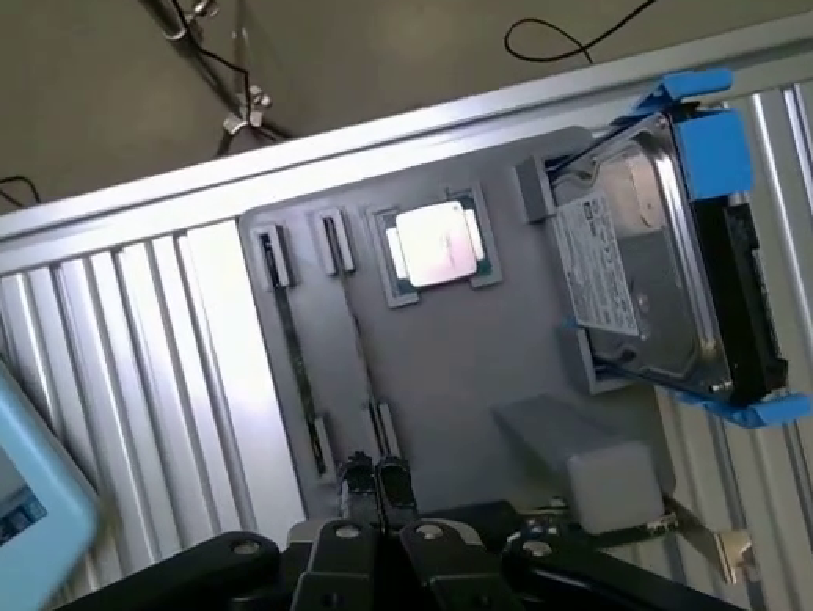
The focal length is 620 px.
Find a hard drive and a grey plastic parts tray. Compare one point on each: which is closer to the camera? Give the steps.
Hard drive: pixel (659, 266), depth: about 21.8 cm
Grey plastic parts tray: pixel (440, 354), depth: about 34.9 cm
Compare the depths: 21.8 < 34.9
Answer: hard drive
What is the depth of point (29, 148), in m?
1.250
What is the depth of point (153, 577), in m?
0.091
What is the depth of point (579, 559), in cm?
9.8
